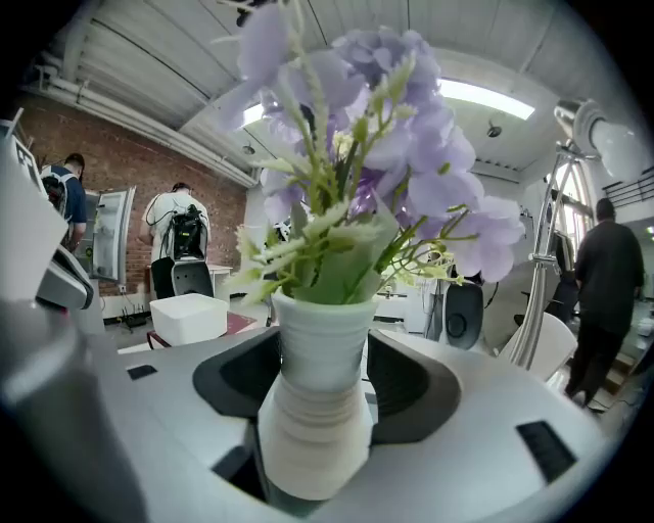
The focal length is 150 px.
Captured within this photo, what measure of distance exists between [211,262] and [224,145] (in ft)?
7.020

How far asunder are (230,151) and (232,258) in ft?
7.064

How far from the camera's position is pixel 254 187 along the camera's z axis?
3.177 meters

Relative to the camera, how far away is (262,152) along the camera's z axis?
244.1 cm

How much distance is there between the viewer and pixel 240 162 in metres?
2.711

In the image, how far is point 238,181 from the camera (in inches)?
110.02

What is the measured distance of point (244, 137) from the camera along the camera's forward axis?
1969 mm

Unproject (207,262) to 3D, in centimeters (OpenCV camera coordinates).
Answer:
(-218.2, 8.1, 244.5)

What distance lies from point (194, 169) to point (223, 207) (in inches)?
35.84

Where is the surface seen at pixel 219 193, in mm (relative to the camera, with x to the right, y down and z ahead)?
(-2060, -1234, 2502)

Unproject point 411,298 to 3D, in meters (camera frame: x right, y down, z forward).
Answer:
(1.185, 0.575, 1.961)

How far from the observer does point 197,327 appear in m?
0.223

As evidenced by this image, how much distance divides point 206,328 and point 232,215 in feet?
10.952

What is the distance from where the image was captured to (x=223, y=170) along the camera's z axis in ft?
7.489

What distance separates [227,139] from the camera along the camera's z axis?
1.940 metres

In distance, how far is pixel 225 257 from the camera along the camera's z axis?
2826 mm
